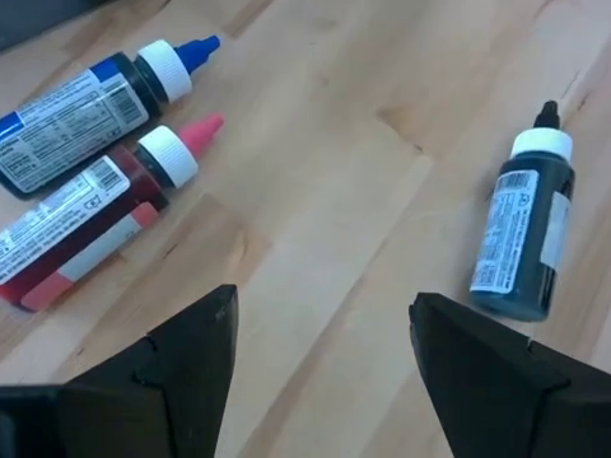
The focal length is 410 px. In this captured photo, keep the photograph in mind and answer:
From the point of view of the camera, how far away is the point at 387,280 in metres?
0.210

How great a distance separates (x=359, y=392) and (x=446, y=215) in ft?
0.336

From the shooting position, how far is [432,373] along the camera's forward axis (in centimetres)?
9.4

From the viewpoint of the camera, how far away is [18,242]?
15.5cm

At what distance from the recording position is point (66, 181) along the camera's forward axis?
0.188 meters

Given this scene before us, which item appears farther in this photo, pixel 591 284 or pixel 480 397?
pixel 591 284

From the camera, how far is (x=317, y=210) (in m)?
0.214

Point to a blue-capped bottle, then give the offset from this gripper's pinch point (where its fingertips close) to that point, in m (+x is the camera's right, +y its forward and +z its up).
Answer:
[88, 108], offset (-0.100, 0.065, 0.072)

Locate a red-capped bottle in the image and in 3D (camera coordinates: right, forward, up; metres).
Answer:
(88, 209), at (-0.088, 0.163, 0.008)

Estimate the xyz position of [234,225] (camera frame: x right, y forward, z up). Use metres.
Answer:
(-0.035, 0.205, 0.002)

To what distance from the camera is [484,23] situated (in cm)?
26.0

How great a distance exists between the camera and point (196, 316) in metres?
0.083

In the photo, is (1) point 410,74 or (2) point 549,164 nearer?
(2) point 549,164

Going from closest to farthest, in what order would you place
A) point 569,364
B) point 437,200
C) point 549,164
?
point 569,364
point 549,164
point 437,200

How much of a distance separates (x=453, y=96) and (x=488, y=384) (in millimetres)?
207

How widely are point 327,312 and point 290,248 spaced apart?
3.6cm

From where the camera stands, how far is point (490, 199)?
23.1 cm

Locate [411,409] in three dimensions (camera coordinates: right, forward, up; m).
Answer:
(0.051, 0.197, -0.086)

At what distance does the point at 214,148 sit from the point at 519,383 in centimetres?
18.1
